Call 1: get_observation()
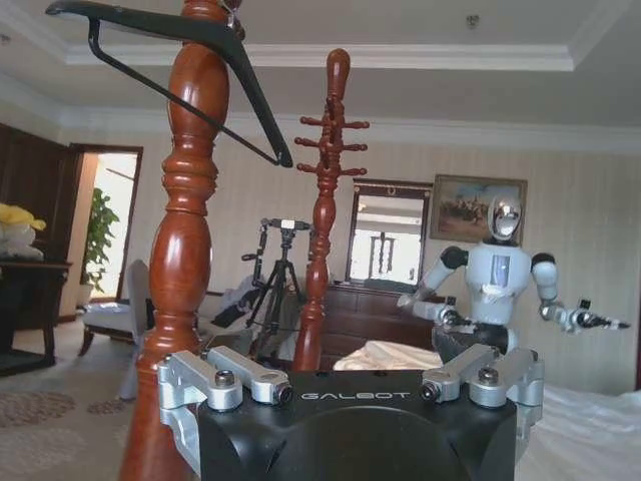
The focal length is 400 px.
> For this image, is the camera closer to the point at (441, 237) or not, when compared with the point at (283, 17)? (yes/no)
No
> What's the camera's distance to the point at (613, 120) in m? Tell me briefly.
3.3 m, roughly.
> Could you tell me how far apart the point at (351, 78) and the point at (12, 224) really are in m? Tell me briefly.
Straight line: 2.7 m.
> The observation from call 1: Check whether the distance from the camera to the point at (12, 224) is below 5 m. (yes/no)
Yes
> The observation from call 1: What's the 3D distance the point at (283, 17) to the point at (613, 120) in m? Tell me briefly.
Best guess: 2.8 m.
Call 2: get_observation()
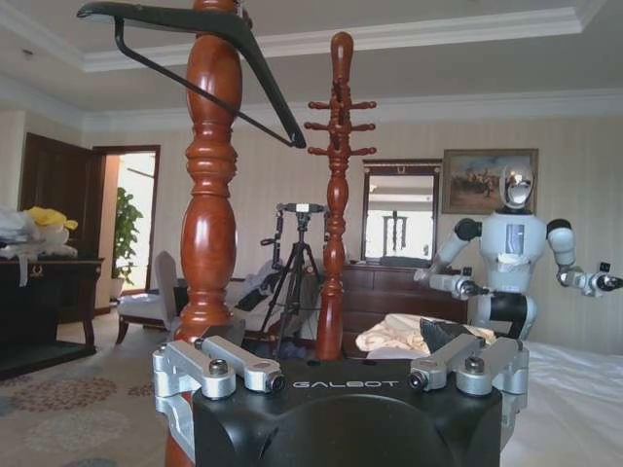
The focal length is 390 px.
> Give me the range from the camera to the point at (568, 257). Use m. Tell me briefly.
Roughly 1.8 m from the viewpoint.
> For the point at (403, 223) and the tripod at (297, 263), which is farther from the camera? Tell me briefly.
That's the point at (403, 223).
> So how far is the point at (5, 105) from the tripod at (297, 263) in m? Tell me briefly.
About 3.7 m.
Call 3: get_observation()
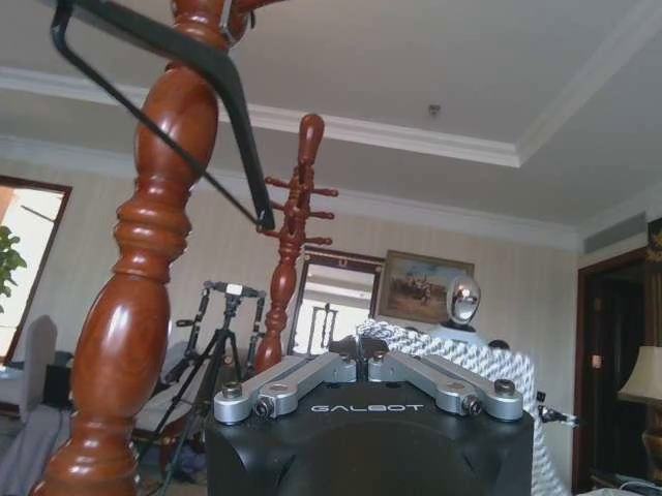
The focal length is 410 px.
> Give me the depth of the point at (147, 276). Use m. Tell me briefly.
Estimated at 0.4 m.
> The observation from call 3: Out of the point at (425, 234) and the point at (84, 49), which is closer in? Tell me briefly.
It looks like the point at (84, 49) is nearer.
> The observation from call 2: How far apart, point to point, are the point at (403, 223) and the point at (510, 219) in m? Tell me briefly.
About 1.8 m.
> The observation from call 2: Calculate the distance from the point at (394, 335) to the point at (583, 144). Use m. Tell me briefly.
They're about 3.1 m apart.
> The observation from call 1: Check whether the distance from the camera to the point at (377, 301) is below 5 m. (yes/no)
Yes
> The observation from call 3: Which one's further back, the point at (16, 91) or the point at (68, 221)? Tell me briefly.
The point at (68, 221) is further.
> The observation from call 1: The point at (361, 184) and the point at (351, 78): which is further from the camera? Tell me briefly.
Farther: the point at (361, 184)
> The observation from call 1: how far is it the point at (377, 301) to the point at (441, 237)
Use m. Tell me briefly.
0.9 m or so.
